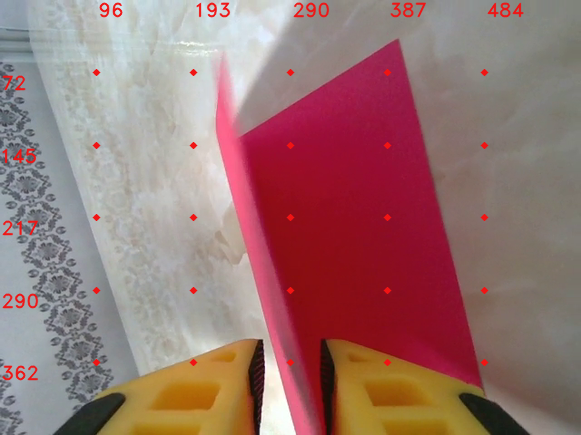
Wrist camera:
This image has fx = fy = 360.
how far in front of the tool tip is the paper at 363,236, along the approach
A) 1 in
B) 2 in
A
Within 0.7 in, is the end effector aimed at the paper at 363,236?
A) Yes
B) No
B
